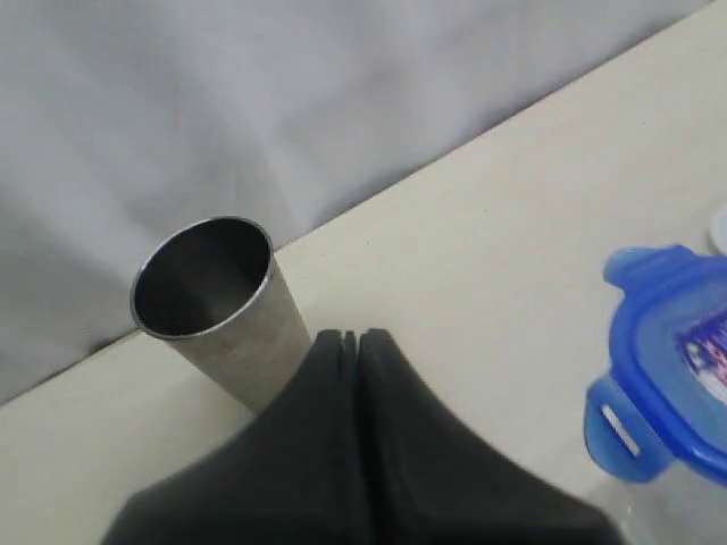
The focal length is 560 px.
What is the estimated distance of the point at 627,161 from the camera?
495mm

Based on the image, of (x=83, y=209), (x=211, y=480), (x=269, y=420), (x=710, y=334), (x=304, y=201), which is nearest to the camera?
(x=211, y=480)

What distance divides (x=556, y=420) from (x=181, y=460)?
27.3cm

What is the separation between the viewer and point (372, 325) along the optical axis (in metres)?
0.457

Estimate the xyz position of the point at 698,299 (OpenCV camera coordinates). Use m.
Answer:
(0.126, 0.020, 0.212)

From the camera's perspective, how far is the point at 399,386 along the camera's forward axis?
0.093 m

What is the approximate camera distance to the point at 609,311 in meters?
0.410

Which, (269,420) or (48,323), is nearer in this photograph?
(269,420)

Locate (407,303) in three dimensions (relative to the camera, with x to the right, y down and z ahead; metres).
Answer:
(0.038, 0.047, 0.461)

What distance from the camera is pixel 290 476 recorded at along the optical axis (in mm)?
64

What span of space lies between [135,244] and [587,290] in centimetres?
36.4

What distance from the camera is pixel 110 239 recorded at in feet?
1.493

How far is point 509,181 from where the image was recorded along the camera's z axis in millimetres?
518

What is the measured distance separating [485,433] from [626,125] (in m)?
0.322

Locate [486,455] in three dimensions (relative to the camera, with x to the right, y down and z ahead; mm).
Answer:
(16, 27, 72)

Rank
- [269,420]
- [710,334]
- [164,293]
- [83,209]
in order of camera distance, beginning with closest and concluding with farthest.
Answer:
[269,420] < [710,334] < [164,293] < [83,209]

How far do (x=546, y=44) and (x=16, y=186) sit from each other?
1.566 feet

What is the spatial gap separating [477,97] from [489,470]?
524 mm

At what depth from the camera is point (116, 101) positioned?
1.306ft

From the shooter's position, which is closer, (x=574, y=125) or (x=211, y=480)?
(x=211, y=480)

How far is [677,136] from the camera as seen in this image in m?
0.498

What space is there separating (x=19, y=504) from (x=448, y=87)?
19.66 inches
